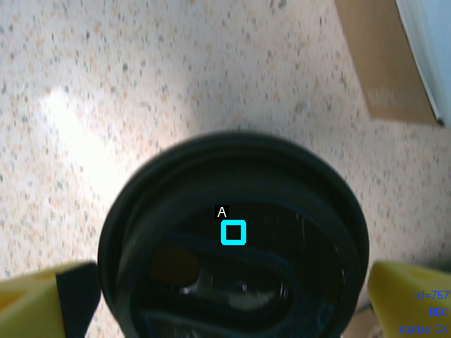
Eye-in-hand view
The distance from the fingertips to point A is 2.6 cm.
